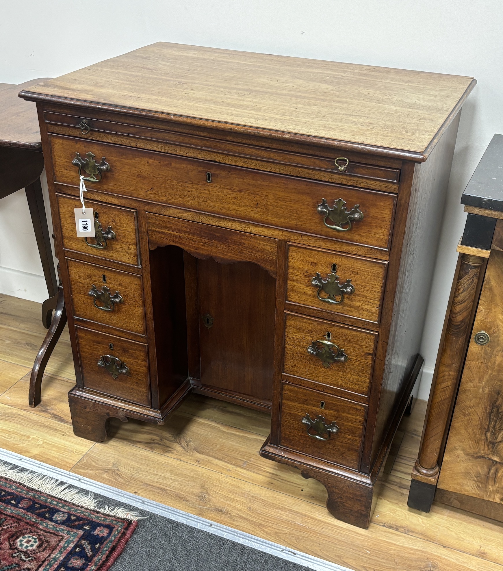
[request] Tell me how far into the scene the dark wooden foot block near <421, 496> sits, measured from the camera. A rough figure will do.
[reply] Close to 199 centimetres.
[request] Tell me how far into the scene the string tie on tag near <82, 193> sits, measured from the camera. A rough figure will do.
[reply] Close to 186 centimetres.
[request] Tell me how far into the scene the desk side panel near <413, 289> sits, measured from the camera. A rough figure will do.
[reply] Close to 191 centimetres.
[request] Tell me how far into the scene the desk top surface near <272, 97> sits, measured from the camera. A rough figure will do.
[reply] Close to 178 centimetres.
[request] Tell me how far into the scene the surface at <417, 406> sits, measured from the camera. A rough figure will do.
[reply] Close to 233 centimetres.
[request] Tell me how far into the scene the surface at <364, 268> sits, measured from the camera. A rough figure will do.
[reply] Close to 170 centimetres.
